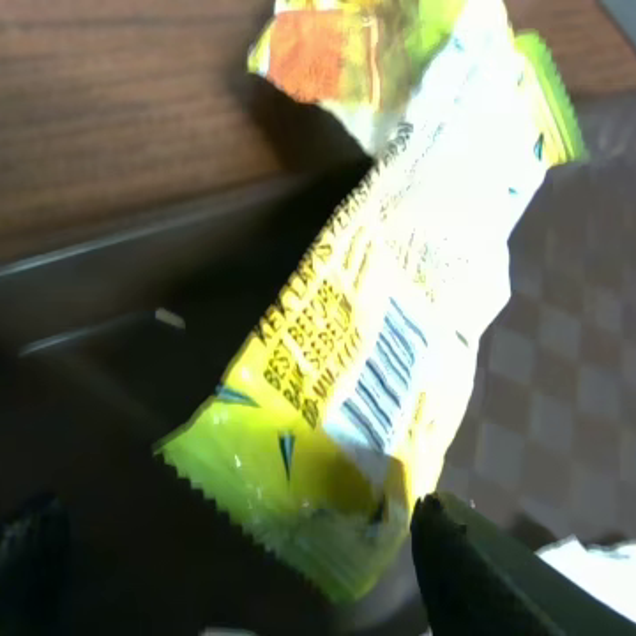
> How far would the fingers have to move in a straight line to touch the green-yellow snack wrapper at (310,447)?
2.1 cm.
